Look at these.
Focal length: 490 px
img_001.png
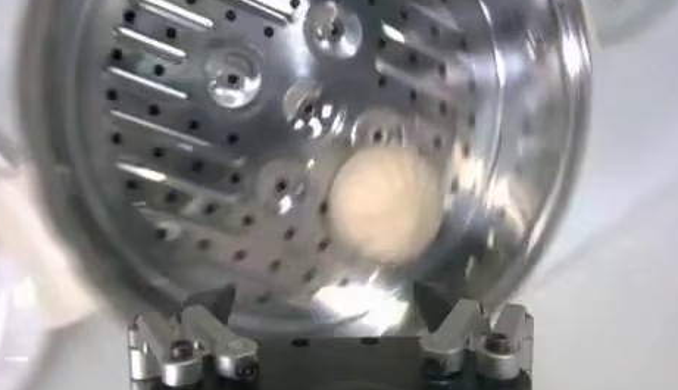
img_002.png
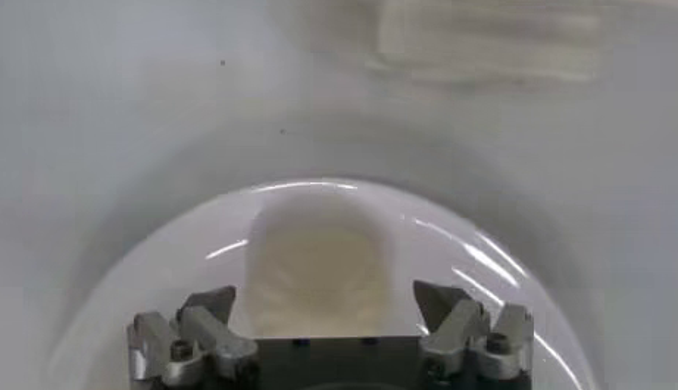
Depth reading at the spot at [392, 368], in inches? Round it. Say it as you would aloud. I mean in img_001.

six inches

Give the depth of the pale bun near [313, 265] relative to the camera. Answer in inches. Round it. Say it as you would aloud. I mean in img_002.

eleven inches

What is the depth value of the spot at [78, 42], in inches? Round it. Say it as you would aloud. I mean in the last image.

twelve inches

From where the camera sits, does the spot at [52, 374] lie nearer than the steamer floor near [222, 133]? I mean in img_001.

no

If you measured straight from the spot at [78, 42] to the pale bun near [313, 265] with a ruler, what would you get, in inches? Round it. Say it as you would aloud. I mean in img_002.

eight inches

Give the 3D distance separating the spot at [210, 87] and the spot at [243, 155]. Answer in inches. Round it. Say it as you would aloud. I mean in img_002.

two inches

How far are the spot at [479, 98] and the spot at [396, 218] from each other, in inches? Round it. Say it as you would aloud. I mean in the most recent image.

four inches

